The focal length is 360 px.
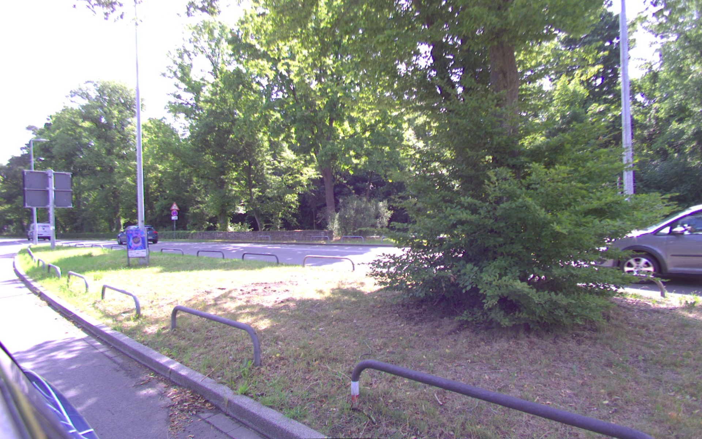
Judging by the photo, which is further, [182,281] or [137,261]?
[137,261]

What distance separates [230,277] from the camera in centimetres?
864

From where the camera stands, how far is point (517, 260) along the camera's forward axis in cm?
391

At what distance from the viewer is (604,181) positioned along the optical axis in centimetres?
414

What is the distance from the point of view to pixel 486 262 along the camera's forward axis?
4293mm

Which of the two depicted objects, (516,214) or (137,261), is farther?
(137,261)

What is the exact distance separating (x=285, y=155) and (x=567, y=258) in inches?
1192

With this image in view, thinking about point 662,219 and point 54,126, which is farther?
point 54,126

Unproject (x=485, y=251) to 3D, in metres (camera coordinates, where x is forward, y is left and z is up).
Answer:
(4.37, -1.67, -0.39)

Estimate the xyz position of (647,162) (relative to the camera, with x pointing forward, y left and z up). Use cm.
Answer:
(408, -338, 60)

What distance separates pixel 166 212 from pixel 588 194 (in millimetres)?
45375

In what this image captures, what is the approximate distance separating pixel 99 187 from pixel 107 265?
155ft

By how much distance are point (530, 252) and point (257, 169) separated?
30.9m

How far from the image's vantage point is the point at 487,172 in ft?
15.0

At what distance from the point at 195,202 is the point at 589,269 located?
39.9m

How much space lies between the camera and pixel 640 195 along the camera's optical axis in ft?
14.3

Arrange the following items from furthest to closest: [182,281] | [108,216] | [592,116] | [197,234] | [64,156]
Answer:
1. [108,216]
2. [64,156]
3. [197,234]
4. [182,281]
5. [592,116]

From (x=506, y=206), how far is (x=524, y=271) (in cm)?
70

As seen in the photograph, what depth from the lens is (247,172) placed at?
30.6 m

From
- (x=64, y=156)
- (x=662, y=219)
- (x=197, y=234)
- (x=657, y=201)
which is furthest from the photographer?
(x=64, y=156)

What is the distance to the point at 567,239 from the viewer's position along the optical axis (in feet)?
12.4

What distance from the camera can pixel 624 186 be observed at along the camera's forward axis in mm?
4621

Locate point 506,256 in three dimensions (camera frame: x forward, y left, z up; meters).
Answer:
(4.17, -1.84, -0.42)
